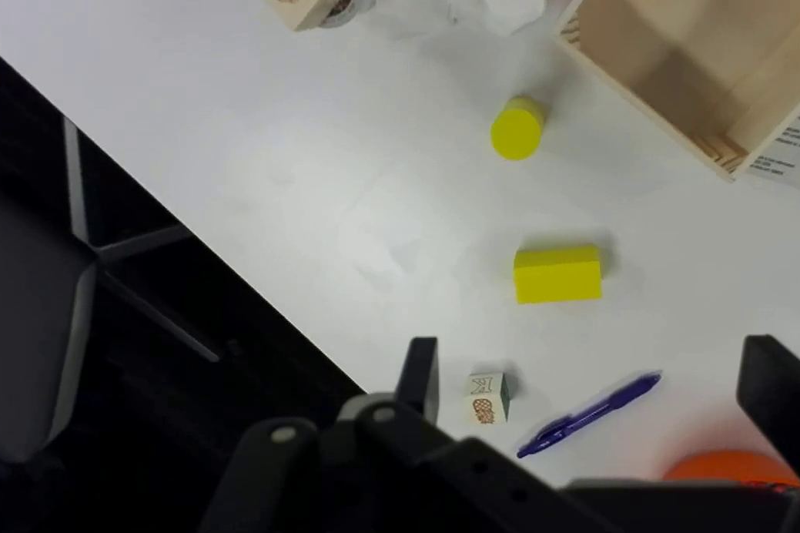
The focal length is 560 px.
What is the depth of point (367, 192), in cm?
40.8
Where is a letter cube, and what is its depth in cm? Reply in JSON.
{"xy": [487, 398], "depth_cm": 43.0}
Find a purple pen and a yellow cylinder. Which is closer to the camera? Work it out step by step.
Purple pen: at (590, 413), depth: about 46.2 cm
Yellow cylinder: at (517, 132), depth: about 31.9 cm
Compare the depths: 31.9 < 46.2
Answer: yellow cylinder
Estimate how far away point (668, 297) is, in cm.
41.5
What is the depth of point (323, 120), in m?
0.390
